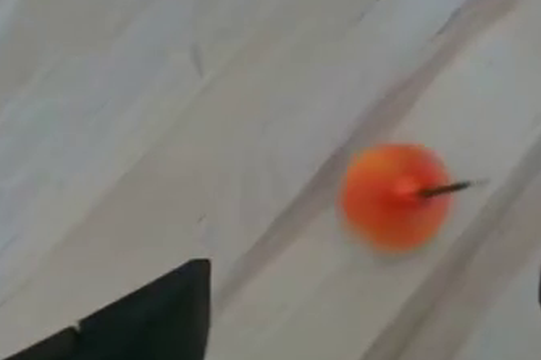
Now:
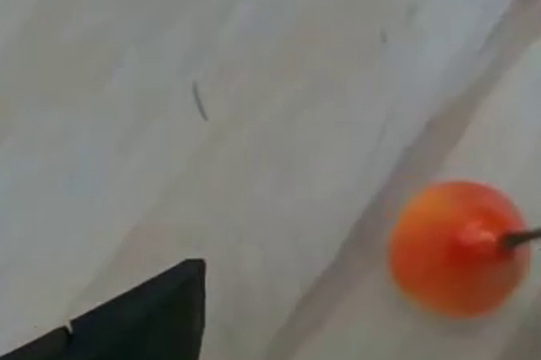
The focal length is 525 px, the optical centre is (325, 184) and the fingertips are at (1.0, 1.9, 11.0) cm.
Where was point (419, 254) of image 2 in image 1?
[361, 199]
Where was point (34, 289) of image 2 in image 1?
[55, 200]
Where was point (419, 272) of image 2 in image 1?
[360, 213]
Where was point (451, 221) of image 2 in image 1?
[388, 176]
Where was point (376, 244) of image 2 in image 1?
[334, 186]
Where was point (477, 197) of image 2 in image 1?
[412, 159]
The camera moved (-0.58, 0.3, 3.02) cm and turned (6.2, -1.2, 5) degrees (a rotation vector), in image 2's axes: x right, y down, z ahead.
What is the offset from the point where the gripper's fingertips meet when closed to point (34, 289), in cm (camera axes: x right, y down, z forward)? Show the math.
Same point in image 1: (55, 200)
Lens distortion: small
Corrected for the turn = (55, 200) rotated by (-6.2, 1.2, -5) degrees = (71, 280)
Shift in x = 71 - 34 = 37 px
Pixels from centre = 71 - 325 = -254 px
Depth = (focal length × move right - pixels from centre × move ahead) / shift = (525 × (-0.58) - (-254) × 3.02) / 37 = (-304.5 - (-767.08)) / 37 = 462.58 / 37 = 12.5 cm
Right of the camera = (x - centre x) × depth / focal length = (34 - 325) × 12.5 / 525 = -6.9 cm
Down from the camera = (y - centre y) × depth / focal length = (289 - 184) × 12.5 / 525 = 2.5 cm
From the fingertips = (right, down, depth) - fingertips = (-6.9, 2.5, 12.5) - (1.0, 1.9, 11.0) = (-7.9, 0.6, 1.5) cm
Is that point where the fingertips would close? no
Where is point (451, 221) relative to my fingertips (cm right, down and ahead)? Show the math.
Same point in image 1: (388, 176)
Lens distortion: small
Corrected for the turn = (388, 176) rotated by (-6.2, 1.2, -5) degrees = (401, 227)
Shift in x = 401 - 451 = -50 px
Pixels from centre = 401 - 325 = 76 px
Depth = (focal length × move right - pixels from centre × move ahead) / shift = (525 × (-0.58) - 76 × 3.02) / (-50) = (-304.5 - 229.52) / (-50) = -534.02 / (-50) = 10.7 cm
Right of the camera = (x - centre x) × depth / focal length = (451 - 325) × 10.7 / 525 = 2.6 cm
Down from the camera = (y - centre y) × depth / focal length = (221 - 184) × 10.7 / 525 = 0.8 cm
From the fingertips = (right, down, depth) - fingertips = (2.6, 0.8, 10.7) - (1.0, 1.9, 11.0) = (1.6, -1.1, -0.3) cm
Is that point where the fingertips would close? maybe
